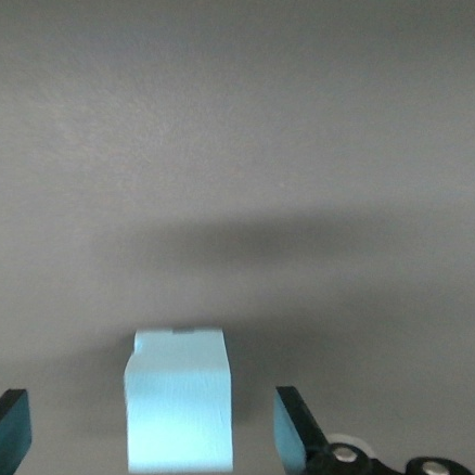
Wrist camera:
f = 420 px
<question>Could you tell me the width of the blue block at column 179, row 401? Use inches. A rough figure will do. Write numbers in words.</question>
<answer>Two inches.</answer>
<question>Estimate depth: the blue block at column 179, row 401. Use inches. A rough figure will do. Write numbers in words.</question>
<answer>Nine inches.</answer>
<question>how big is the blue block at column 179, row 401 lengthwise
Use inches. A rough figure will do. Write numbers in words.</question>
<answer>Three inches.</answer>
